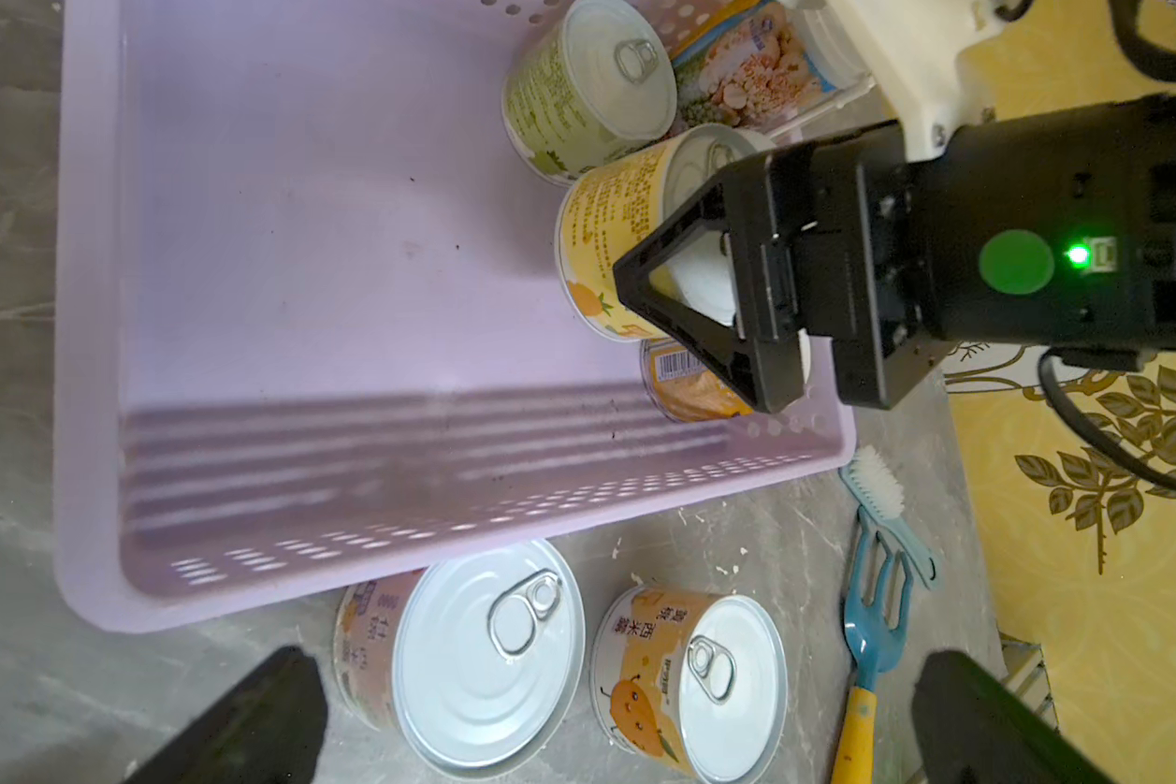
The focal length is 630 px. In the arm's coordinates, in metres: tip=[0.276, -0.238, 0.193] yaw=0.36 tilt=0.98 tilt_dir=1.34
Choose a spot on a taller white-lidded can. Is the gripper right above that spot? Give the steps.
Taller white-lidded can: pixel (457, 656)
Going straight down, the gripper lands at: (285, 594)
Gap right in the picture ≈ 0.042 m
Gap up in the picture ≈ -0.017 m
Picture right, in the arm's axes = (cos(yaw), sin(yaw)) = (cos(0.36), sin(0.36)) = (0.936, 0.352)
Picture up, in the arm's axes = (-sin(yaw), cos(yaw)) = (-0.352, 0.936)
Move = gap right × picture right + gap up × picture up = 0.042 × (0.936, 0.352) + (-0.017) × (-0.352, 0.936) = (0.045, -0.001) m
Target = tip + move = (0.276, -0.238) + (0.045, -0.001) = (0.321, -0.239) m
Distance to move = √(0.045² + (-0.001)²) = 0.045 m
Lined up (within 0.02 m)? 0.045 ≥ 0.02, so no
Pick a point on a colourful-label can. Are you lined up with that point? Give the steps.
Colourful-label can: pixel (689, 652)
Going straight down, the gripper lands at: (285, 594)
Gap right in the picture ≈ 0.154 m
Gap up in the picture ≈ -0.027 m
Picture right, in the arm's axes = (cos(yaw), sin(yaw)) = (cos(0.36), sin(0.36)) = (0.936, 0.352)
Picture up, in the arm's axes = (-sin(yaw), cos(yaw)) = (-0.352, 0.936)
Move = gap right × picture right + gap up × picture up = 0.154 × (0.936, 0.352) + (-0.027) × (-0.352, 0.936) = (0.154, 0.029) m
Target = tip + move = (0.276, -0.238) + (0.154, 0.029) = (0.430, -0.209) m
Distance to move = √(0.154² + 0.029²) = 0.157 m
Lined up (within 0.02 m)? 0.157 ≥ 0.02, so no
